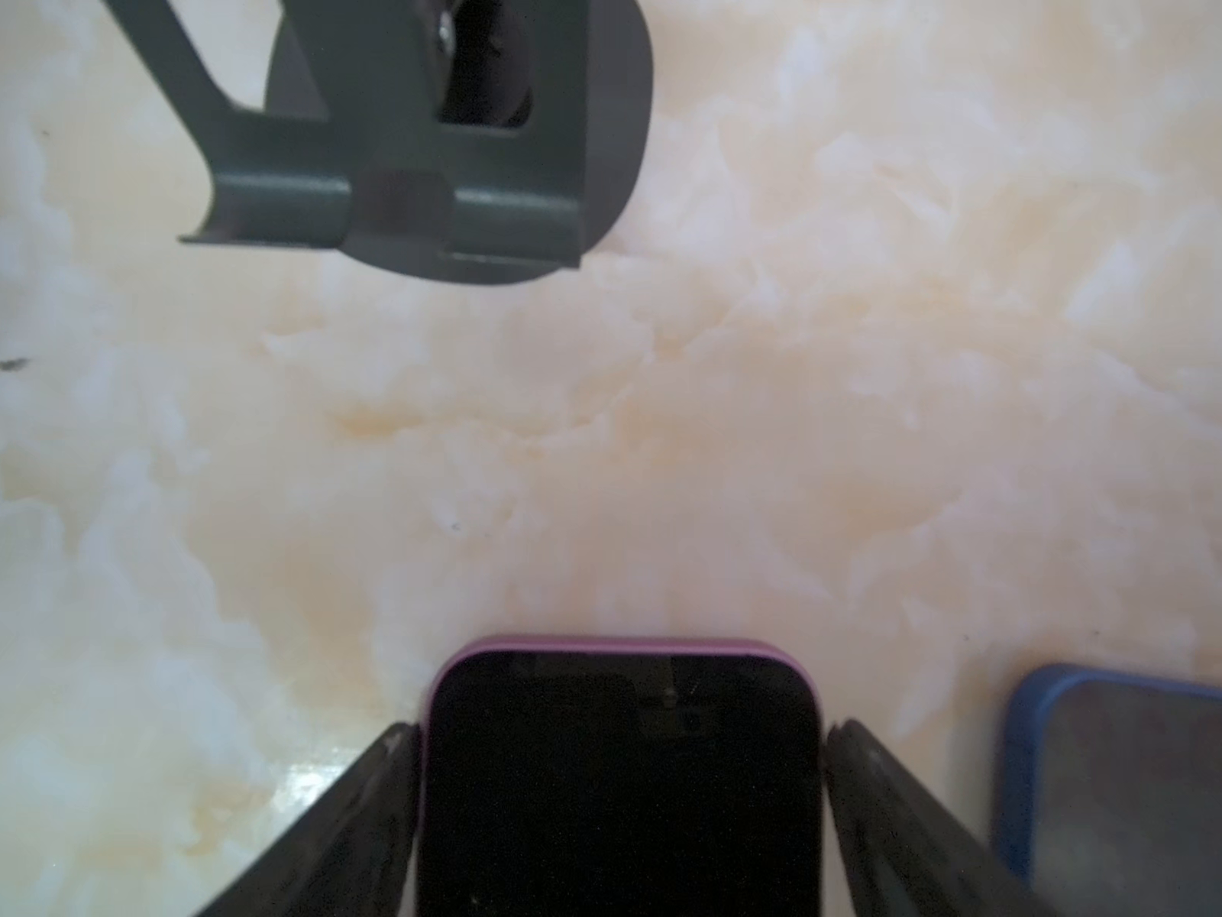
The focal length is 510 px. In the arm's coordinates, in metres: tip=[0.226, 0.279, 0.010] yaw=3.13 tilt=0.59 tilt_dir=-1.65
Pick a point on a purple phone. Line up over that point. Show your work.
Purple phone: pixel (624, 762)
Spot straight below the gripper: (624, 754)
Offset right in the image ≈ 0.000 m
Offset up in the image ≈ -0.001 m
Image right, in the arm's axes = (cos(yaw), sin(yaw)) = (cos(3.13), sin(3.13)) = (-1.000, 0.012)
Image up, in the arm's axes = (-sin(yaw), cos(yaw)) = (-0.012, -1.000)
Move = offset right · image right + offset up · image up = 0.000 · (-1.000, 0.012) + (-0.001) · (-0.012, -1.000) = (0.000, 0.001) m
Target = tip + move = (0.226, 0.279) + (0.000, 0.001) = (0.226, 0.280) m
Distance to move = √(0.000² + 0.001²) = 0.001 m
Lined up before the move (within 0.02 m)? 0.001 < 0.02, so yes
